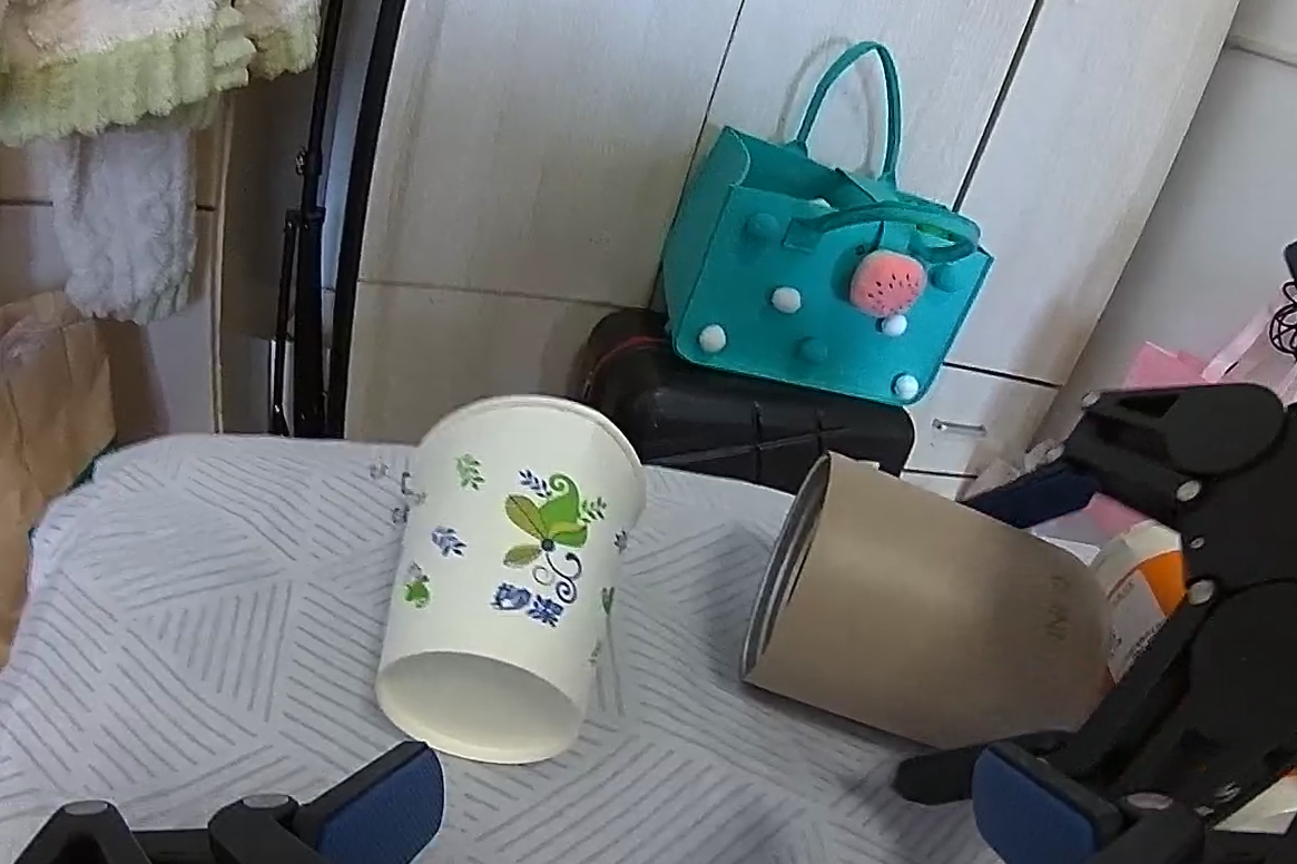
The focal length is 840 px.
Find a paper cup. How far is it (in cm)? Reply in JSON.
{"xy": [524, 493], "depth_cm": 20.4}
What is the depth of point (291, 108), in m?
0.849
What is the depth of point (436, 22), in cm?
64.2
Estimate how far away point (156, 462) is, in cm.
24.9
